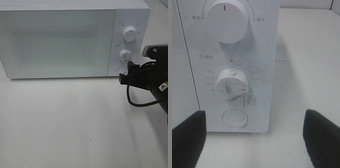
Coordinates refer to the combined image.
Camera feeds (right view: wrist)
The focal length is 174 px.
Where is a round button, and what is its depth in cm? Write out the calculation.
Location: (234, 118)
Edges: (222, 118), (247, 118)
Apparent size = 247 - 222 = 25 px
Actual size ~ 3.5 cm
Depth = focal length * actual size / apparent size = 174 * 3.5 / 25 = 24.4 cm
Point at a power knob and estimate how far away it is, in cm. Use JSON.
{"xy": [225, 19], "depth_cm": 15.1}
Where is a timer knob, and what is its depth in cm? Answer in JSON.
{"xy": [231, 84], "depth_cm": 18.9}
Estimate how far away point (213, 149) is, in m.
0.25
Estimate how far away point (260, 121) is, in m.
0.24
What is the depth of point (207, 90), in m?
0.21
